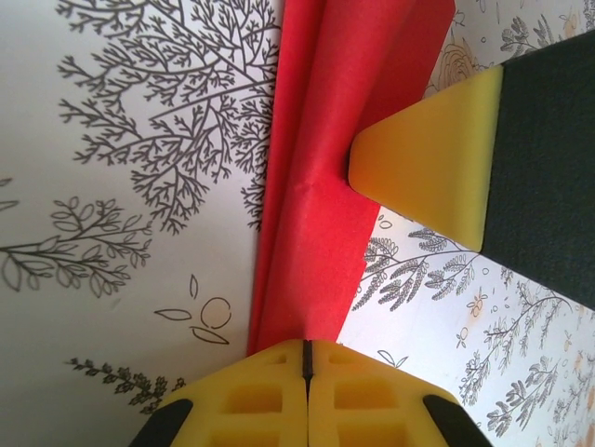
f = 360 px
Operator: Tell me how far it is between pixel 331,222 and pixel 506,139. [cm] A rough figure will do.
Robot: 5 cm.
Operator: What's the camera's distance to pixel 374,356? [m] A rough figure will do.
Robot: 0.12 m.
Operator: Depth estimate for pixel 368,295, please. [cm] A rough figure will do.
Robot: 11 cm.
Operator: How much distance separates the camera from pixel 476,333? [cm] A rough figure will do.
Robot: 16 cm.
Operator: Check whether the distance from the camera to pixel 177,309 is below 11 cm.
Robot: Yes.
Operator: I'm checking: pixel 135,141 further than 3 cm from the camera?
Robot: Yes.
